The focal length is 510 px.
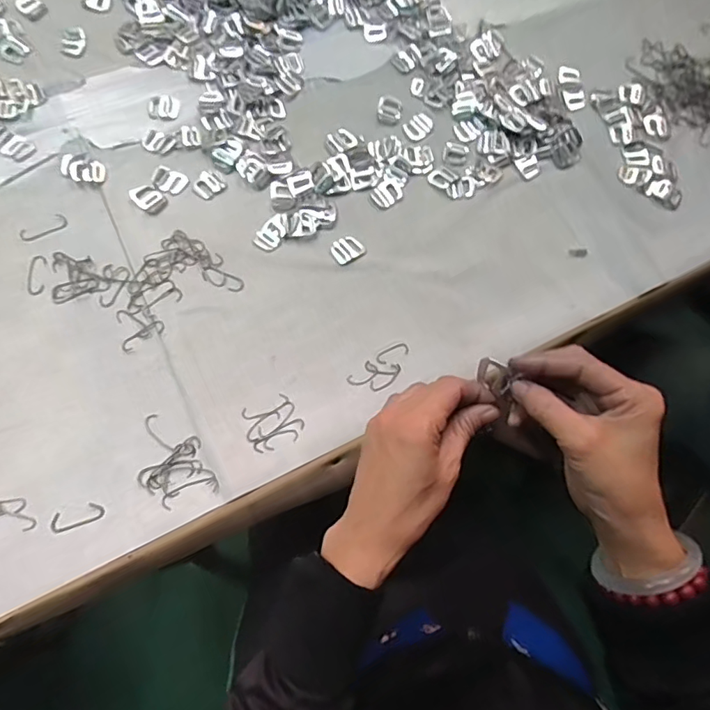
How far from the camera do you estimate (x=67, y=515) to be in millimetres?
433

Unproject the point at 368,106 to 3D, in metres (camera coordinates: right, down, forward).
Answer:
(0.016, -0.286, 0.589)

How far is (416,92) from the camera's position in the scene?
1.960 feet

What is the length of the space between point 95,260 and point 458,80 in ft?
1.491

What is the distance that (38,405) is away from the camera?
1.513 ft

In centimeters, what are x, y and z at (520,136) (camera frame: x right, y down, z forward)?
(18.5, -24.4, 57.3)

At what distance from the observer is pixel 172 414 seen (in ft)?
1.530

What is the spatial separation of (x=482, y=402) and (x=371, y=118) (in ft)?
1.300

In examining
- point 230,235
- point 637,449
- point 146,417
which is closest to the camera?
point 637,449

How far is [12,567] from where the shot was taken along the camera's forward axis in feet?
1.373

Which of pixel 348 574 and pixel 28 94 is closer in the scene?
pixel 348 574

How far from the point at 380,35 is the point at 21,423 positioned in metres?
0.581

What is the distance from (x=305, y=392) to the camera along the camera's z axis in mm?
482

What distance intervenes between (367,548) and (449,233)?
0.356 metres

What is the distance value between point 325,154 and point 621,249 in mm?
337

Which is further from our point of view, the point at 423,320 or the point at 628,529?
the point at 423,320

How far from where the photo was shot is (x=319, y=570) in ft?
1.016

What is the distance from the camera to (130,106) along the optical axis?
1.881 ft

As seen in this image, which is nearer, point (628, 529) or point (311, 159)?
point (628, 529)

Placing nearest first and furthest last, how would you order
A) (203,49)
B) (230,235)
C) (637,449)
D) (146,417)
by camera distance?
(637,449) → (146,417) → (230,235) → (203,49)

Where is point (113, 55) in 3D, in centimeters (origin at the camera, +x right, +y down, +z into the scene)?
(-28.1, -34.8, 59.4)

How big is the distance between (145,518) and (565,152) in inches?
22.52

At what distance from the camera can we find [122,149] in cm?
55.2
